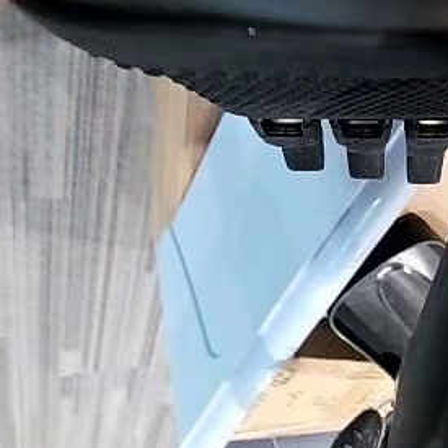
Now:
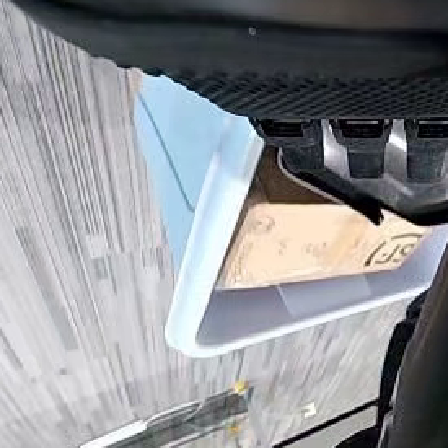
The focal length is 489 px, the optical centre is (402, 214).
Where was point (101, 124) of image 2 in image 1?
[111, 242]
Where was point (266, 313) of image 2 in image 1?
out of view
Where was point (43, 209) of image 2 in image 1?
[25, 320]
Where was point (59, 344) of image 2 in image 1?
out of view
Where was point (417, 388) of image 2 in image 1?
on the gripper
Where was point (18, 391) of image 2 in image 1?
out of view
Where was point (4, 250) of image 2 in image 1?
out of view
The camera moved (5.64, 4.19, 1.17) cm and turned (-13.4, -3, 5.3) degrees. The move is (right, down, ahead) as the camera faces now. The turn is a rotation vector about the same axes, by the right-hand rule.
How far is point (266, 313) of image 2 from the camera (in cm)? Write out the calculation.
Match in image 1: out of view, so can't triangulate
Estimated depth ≈ 57.5 cm
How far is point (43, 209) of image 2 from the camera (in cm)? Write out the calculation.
Match in image 1: (25, 320)
Lens distortion: small
With the camera's turn undone = (25, 320) rotated by (13.4, 3, -5.3) degrees = (80, 233)
Disparity in x = 80 - 43 = 37 px
Pixels from centre = 80 - 402 = -322 px
Depth = (focal length × move right - pixels from centre × move ahead) / disparity = (489 × 5.64 - (-322) × 1.17) / 37 = (2757.96 - (-376.74)) / 37 = 3134.7 / 37 = 84.7 cm
